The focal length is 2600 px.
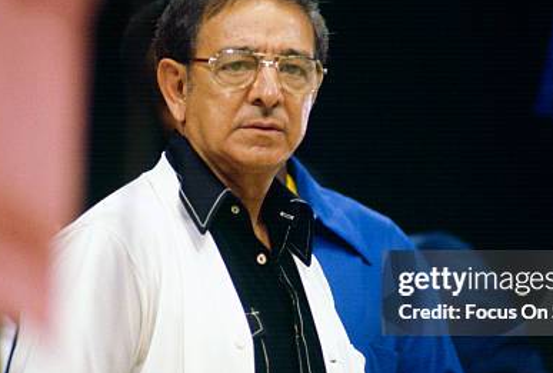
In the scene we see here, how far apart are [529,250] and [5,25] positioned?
114 cm

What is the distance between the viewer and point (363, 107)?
5245 mm

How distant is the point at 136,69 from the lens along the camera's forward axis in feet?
16.7

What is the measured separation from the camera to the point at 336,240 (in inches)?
202

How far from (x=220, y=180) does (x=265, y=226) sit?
0.16 m

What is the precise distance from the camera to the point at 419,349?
5078mm

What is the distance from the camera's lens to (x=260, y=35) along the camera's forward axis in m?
4.75

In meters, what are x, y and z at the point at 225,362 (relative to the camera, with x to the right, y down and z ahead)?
(-0.09, 0.32, 4.70)

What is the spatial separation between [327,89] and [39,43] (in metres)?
0.59

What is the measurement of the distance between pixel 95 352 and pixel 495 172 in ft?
3.56

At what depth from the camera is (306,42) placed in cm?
486

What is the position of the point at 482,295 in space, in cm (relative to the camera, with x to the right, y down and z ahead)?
(41, 21, 514)

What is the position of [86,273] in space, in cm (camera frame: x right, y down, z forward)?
(-34, 16, 472)

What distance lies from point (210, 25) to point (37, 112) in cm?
43

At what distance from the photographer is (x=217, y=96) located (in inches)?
187

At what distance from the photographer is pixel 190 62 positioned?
480cm

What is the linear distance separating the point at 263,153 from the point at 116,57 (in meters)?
0.49

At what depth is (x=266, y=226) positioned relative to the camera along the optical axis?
495cm
